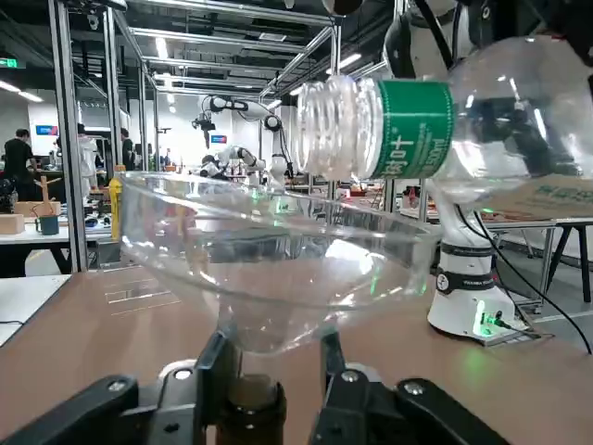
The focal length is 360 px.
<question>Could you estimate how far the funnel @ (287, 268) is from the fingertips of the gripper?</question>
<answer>65 mm</answer>
